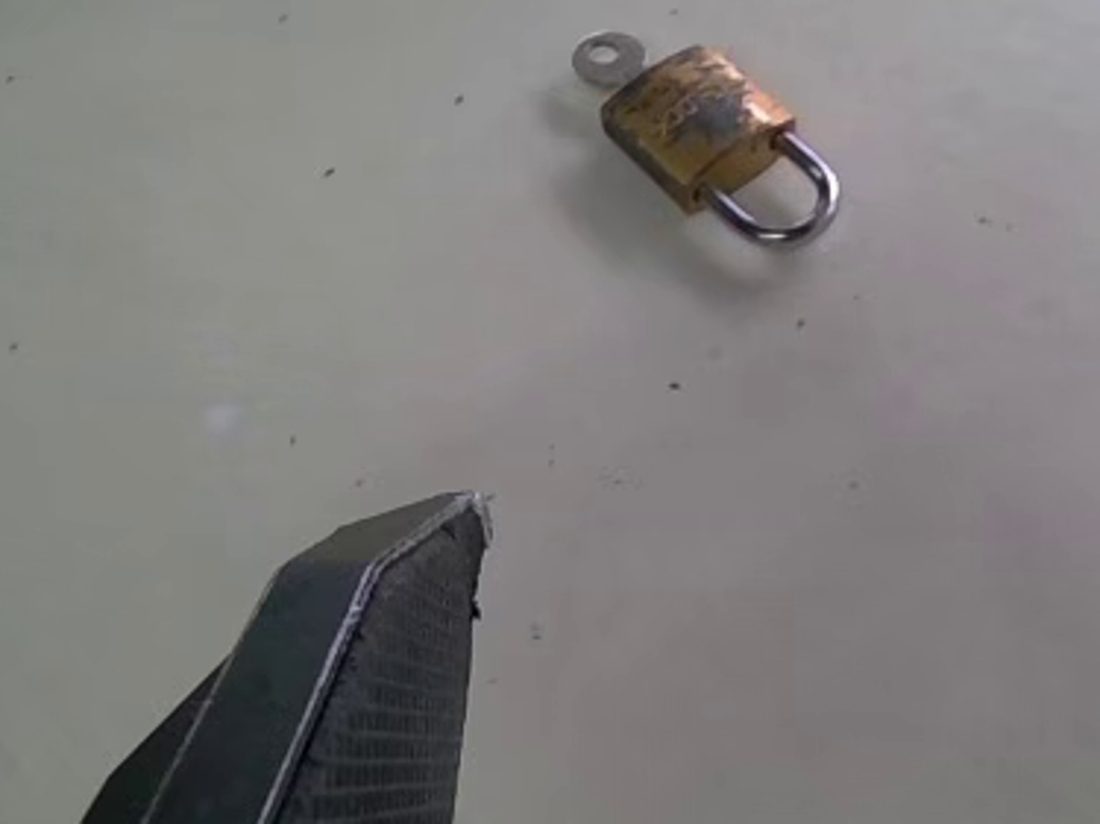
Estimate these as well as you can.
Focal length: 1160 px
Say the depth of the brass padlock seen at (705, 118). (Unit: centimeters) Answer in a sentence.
Relative to the camera, the brass padlock seen at (705, 118) sits at a depth of 17.3 centimeters.
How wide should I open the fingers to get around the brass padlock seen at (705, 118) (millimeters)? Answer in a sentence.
The true width of the brass padlock seen at (705, 118) is 21 millimeters.
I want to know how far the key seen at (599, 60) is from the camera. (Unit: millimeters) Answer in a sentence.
From where the picture was taken, the key seen at (599, 60) is about 192 millimeters away.
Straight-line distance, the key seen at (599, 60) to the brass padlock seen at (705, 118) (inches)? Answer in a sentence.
The key seen at (599, 60) and the brass padlock seen at (705, 118) sit about 1.2 inches from each other.
